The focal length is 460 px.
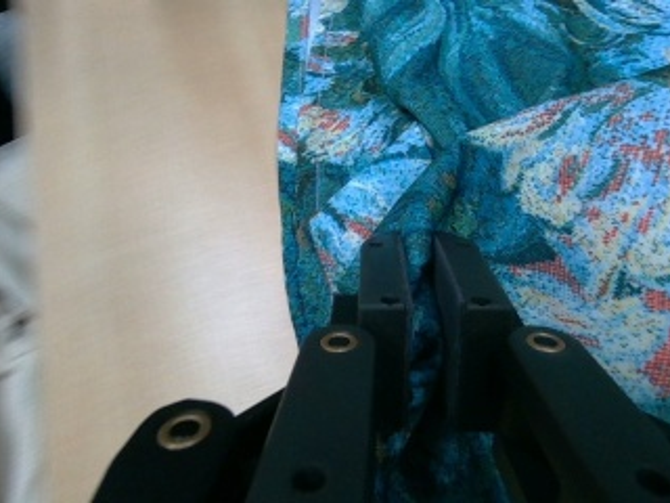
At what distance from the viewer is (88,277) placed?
193mm

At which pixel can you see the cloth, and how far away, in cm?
(597,179), 10.9 cm

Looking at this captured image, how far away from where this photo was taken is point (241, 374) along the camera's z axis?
0.166m

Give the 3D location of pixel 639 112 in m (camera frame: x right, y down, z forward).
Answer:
(0.084, -0.038, 0.118)

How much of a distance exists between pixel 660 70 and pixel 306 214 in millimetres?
115

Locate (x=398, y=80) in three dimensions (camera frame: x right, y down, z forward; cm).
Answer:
(2.0, -5.3, 14.1)

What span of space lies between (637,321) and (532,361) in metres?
0.050

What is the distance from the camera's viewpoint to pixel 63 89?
23.5 cm

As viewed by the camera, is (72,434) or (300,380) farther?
(72,434)

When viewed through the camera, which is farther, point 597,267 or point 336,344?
point 597,267

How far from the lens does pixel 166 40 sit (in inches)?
9.13

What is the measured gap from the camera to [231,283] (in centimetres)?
17.9

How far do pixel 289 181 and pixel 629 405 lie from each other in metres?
0.101

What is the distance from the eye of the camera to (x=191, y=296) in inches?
7.09

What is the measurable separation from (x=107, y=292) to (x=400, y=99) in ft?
0.451

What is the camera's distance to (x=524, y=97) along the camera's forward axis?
0.441ft

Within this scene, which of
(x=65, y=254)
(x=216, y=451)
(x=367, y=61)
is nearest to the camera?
(x=216, y=451)

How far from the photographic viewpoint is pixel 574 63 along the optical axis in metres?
0.139
